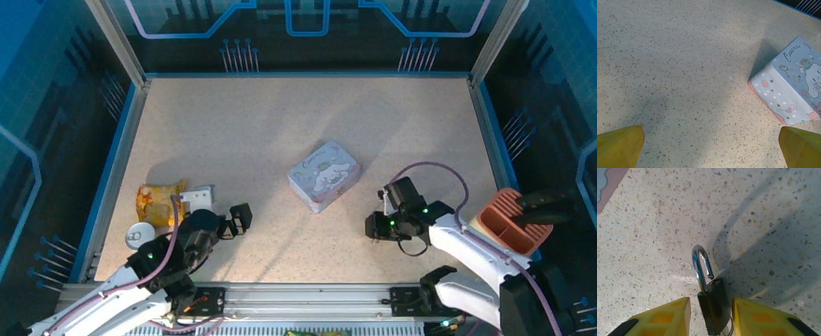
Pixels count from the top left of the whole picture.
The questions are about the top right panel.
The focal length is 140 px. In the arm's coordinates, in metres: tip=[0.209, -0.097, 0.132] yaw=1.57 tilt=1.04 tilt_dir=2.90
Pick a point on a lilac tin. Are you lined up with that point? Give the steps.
Lilac tin: pixel (793, 91)
Where the gripper would land if lowered vertically: (678, 147)
Offset right in the image ~ 0.167 m
Offset up in the image ~ 0.088 m
Image right, in the arm's axes = (cos(yaw), sin(yaw)) = (cos(1.57), sin(1.57)) = (0.001, 1.000)
Image up, in the arm's axes = (-sin(yaw), cos(yaw)) = (-1.000, 0.001)
Move = offset right * image right + offset up * image up = 0.167 * (0.001, 1.000) + 0.088 * (-1.000, 0.001) = (-0.088, 0.167) m
New position = tip + move = (0.209, -0.097) + (-0.088, 0.167) = (0.121, 0.070) m
Distance to move = sqrt((-0.088)**2 + 0.167**2) = 0.189 m
Lined up (within 0.02 m)? 0.189 >= 0.02, so no
